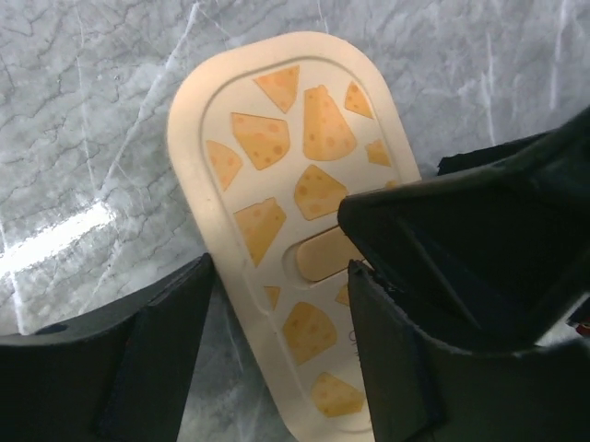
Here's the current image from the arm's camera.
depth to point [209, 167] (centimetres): 14
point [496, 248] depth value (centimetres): 9
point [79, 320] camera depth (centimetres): 8
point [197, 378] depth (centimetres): 15
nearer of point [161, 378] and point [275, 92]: point [161, 378]
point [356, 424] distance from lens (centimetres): 16
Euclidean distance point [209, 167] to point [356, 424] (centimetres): 13
